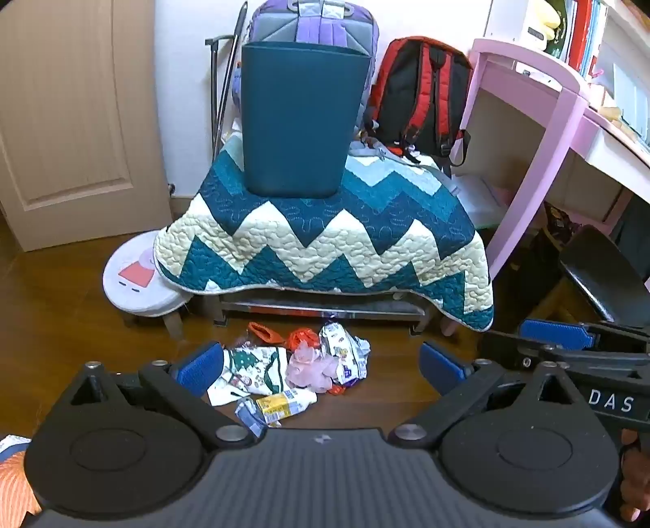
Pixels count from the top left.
**Question:** Is the point at (513, 288) nearer the camera than the point at (357, 336), or is it the reverse? Tell me briefly.
**Answer:** The point at (357, 336), by the look of it.

**Question:** depth from camera for the point at (274, 38)
Answer in inches. Tell me briefly.
**Answer:** About 21.9 in.

**Question:** how far away is the point at (232, 208) from the camera in this shot
Answer in inches. Tell me briefly.
**Answer:** Close to 21.8 in.

